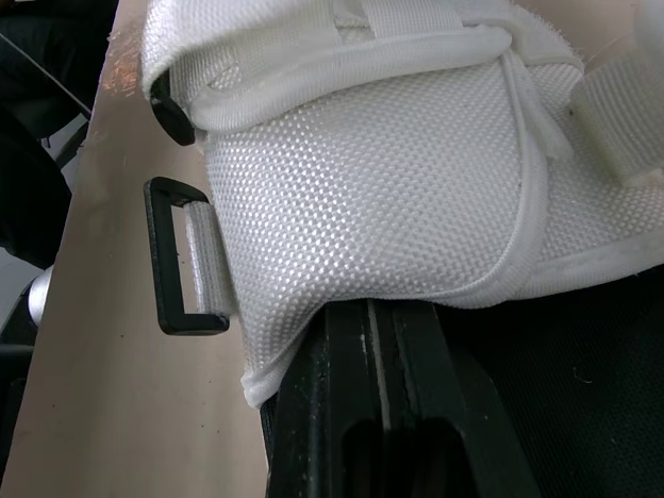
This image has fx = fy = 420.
* **point (401, 375) range from camera:** 59 millimetres
* **est. distance point (404, 339) to point (90, 298):** 138 millimetres
* **larger camera distance point (90, 298) or point (404, 339):** Point (90, 298)
